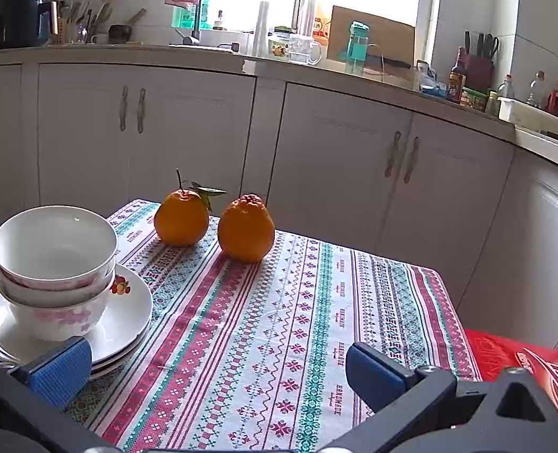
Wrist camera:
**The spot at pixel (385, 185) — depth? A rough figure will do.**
1216 mm

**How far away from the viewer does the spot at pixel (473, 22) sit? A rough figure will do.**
1423 mm

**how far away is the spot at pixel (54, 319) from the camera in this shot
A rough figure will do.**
277 mm

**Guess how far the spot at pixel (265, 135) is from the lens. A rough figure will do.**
1182 mm

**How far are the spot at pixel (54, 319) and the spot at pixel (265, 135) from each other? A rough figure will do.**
981 mm

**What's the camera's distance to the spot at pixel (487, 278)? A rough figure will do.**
1199 mm

